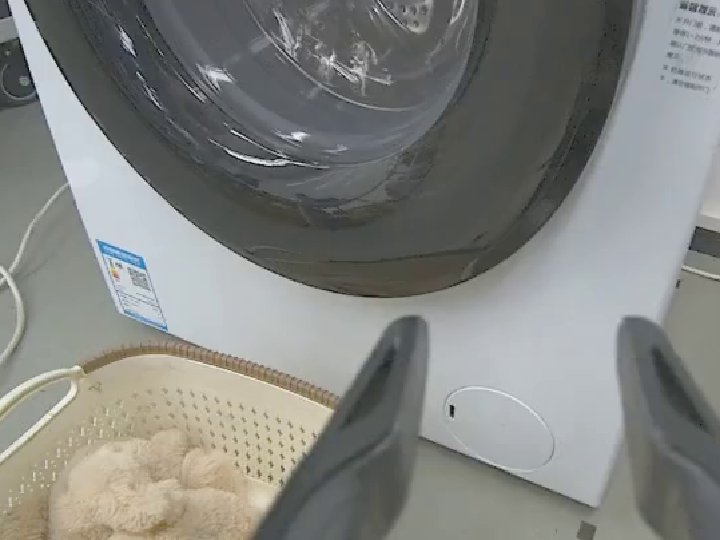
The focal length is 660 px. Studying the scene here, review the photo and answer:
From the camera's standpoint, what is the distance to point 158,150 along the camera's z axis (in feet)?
1.92

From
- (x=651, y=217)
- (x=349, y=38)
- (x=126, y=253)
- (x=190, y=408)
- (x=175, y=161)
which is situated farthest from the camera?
(x=126, y=253)

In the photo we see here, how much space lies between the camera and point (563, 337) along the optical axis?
501mm

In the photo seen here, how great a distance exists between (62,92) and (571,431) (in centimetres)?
55.7

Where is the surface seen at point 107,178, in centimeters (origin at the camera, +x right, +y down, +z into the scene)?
(-24.1, -8.9, 71.4)

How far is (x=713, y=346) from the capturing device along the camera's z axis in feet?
2.65

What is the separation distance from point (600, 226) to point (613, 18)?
0.503 ft

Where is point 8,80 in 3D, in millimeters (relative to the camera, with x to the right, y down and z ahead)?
(-655, -359, 1422)

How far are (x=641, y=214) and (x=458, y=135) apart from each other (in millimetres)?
130

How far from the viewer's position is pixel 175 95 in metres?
0.58

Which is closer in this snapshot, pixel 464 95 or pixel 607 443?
pixel 464 95

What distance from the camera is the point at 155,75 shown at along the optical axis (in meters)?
0.57

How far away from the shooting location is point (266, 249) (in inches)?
22.45

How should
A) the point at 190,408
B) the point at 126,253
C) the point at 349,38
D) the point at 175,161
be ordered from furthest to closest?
the point at 126,253, the point at 190,408, the point at 175,161, the point at 349,38

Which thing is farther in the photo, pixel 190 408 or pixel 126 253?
pixel 126 253

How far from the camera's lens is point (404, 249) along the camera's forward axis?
0.48 m

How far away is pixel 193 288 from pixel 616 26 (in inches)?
21.27

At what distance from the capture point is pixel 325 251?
1.741 ft

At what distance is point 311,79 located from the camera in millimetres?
562

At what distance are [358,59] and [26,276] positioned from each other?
0.67m

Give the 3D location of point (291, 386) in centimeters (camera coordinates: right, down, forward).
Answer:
(-5.7, 10.1, 59.0)

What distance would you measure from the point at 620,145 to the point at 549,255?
4.08 inches
